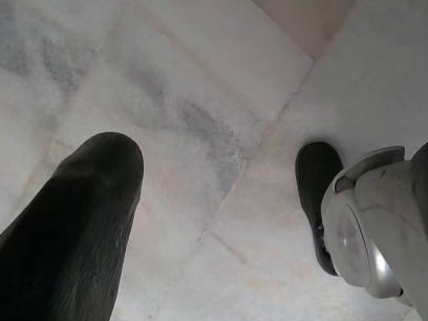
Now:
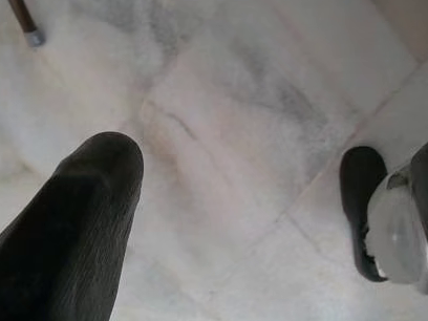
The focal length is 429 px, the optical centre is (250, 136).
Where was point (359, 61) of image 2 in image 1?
[254, 68]
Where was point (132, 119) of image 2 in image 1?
[43, 161]
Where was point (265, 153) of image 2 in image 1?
[178, 174]
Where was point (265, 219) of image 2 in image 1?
[189, 238]
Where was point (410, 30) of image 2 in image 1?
[300, 29]
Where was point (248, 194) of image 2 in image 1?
[167, 217]
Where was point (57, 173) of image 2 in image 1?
on the gripper
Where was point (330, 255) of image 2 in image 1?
[257, 263]
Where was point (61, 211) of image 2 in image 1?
on the gripper
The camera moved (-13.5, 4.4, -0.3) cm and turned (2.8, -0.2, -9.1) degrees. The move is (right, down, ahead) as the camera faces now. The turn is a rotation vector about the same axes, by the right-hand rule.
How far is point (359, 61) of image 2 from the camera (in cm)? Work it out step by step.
Same point in image 1: (254, 68)
Lens distortion: small
With the camera's turn undone = (254, 68) rotated by (-2.8, 0.2, 9.1) degrees = (264, 91)
Disparity in x = 264 - 359 = -95 px
Pixels from centre = 264 - 250 = 14 px
Depth = (focal length * move right - pixels from centre * move ahead) / disparity = (429 * (-13.5) - 14 * (-0.3)) / (-95) = (-5791.5 - (-4.2)) / (-95) = -5787.3 / (-95) = 60.9 cm
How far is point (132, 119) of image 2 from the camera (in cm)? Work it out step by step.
Same point in image 1: (43, 161)
Lens distortion: small
With the camera's turn undone = (43, 161) rotated by (-2.8, 0.2, 9.1) degrees = (41, 149)
Disparity in x = 41 - 132 = -91 px
Pixels from centre = 41 - 250 = -209 px
Depth = (focal length * move right - pixels from centre * move ahead) / disparity = (429 * (-13.5) - (-209) * (-0.3)) / (-91) = (-5791.5 - 62.7) / (-91) = -5854.2 / (-91) = 64.3 cm
